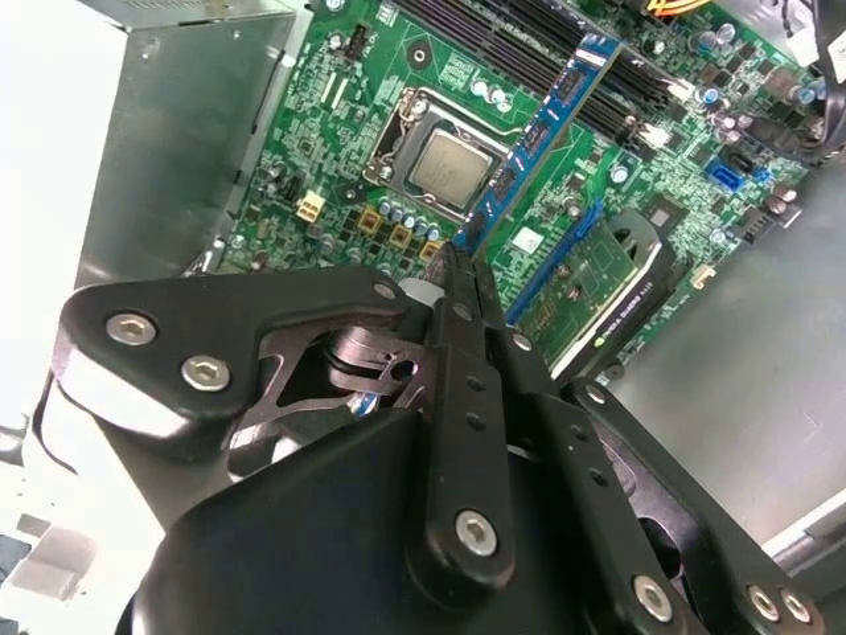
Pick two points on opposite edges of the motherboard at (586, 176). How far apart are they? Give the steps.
True span ≈ 25.0 cm
Opposite edges: (288, 82), (765, 233)
Apparent span = √((765 - 288)² + (233 - 82)²) = 500 px
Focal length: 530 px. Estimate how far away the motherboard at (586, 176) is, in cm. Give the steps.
Distance from the camera = focal length · true span / apparent span = 530 · 25.0 / 500 = 26.5 cm
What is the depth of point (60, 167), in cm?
12.7
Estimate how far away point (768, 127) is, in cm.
23.0
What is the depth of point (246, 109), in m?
0.24
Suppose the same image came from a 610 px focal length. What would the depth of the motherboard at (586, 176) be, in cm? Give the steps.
Distance from the camera = focal length · true span / apparent span = 610 · 25.0 / 500 = 30.5 cm
